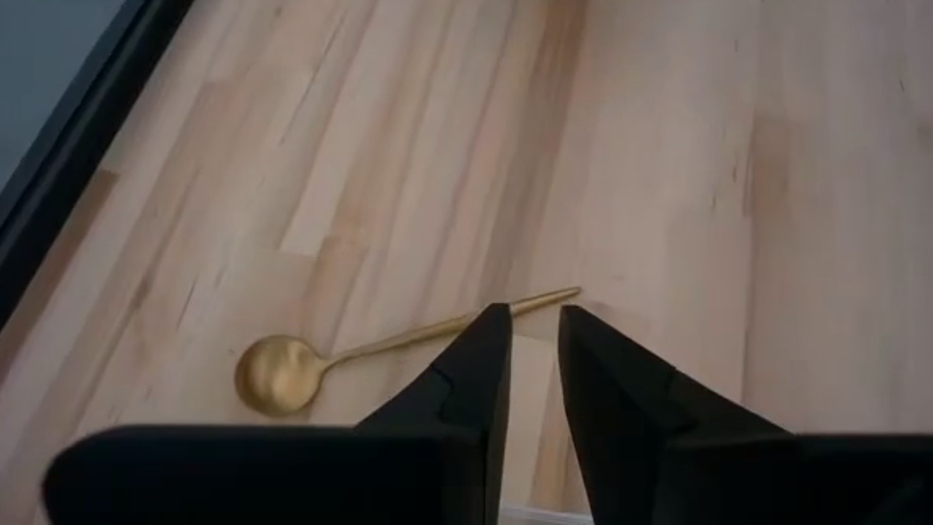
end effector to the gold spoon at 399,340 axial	138 mm.
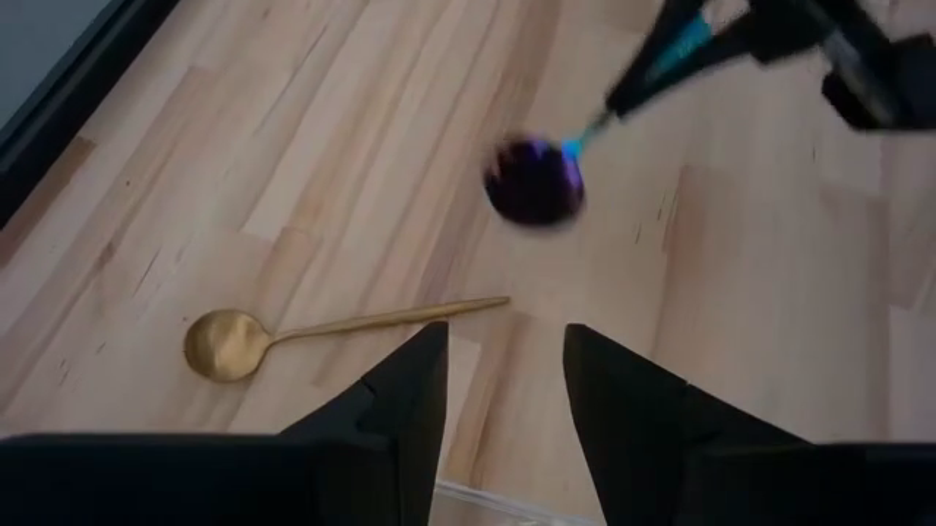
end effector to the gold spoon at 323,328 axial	145 mm.
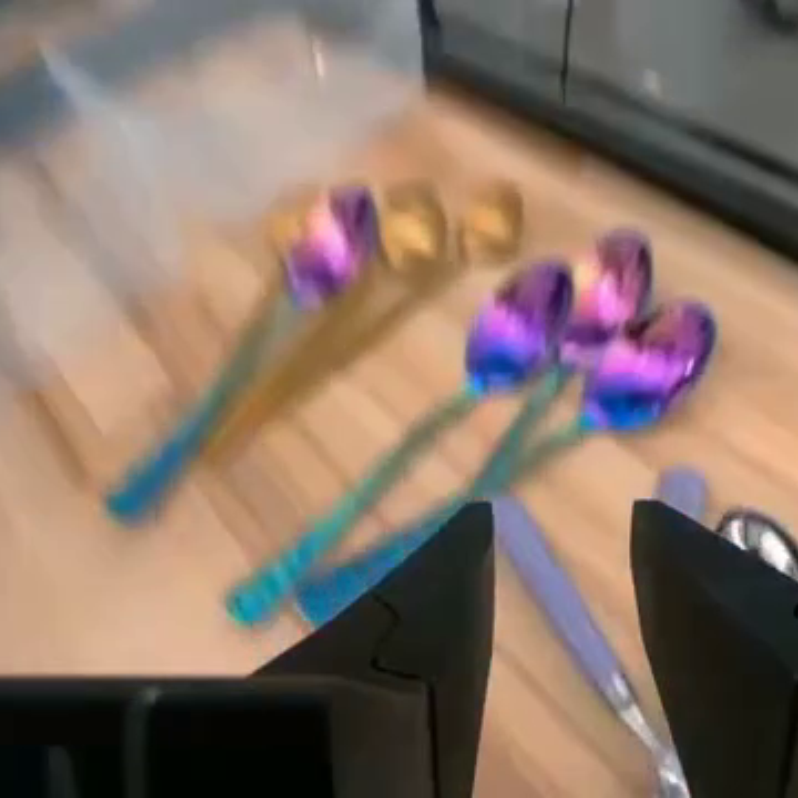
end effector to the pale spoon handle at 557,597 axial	126 mm.
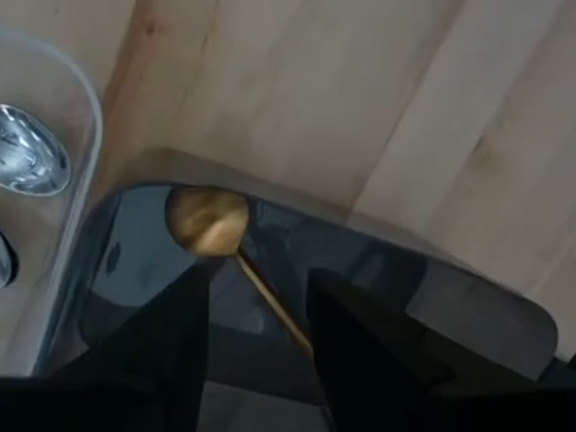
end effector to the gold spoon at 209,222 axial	118 mm.
